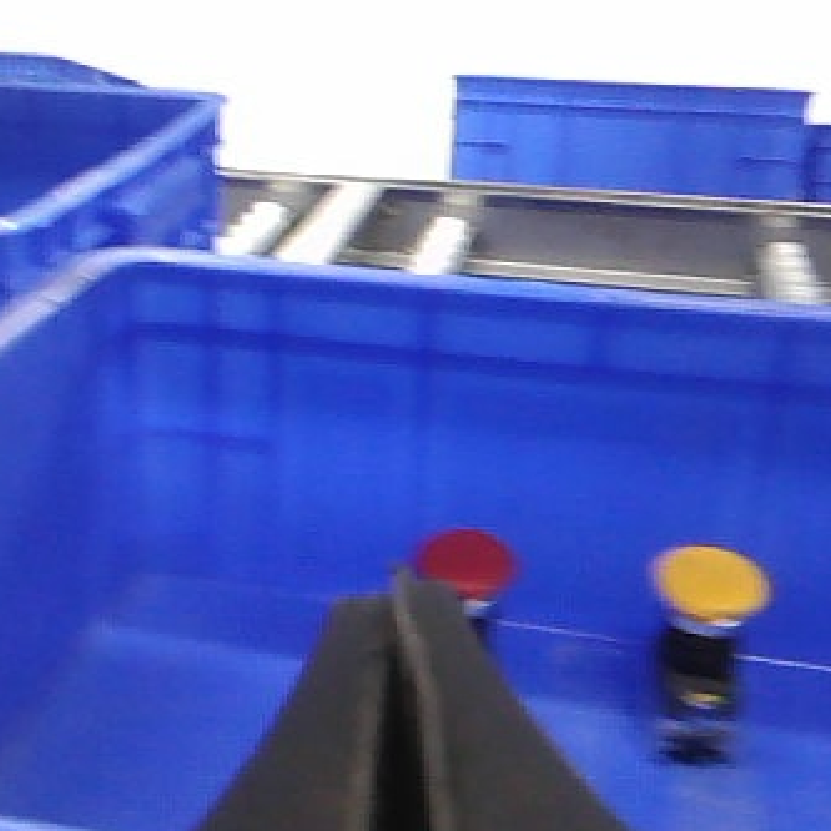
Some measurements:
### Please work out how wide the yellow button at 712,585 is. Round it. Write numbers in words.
four centimetres

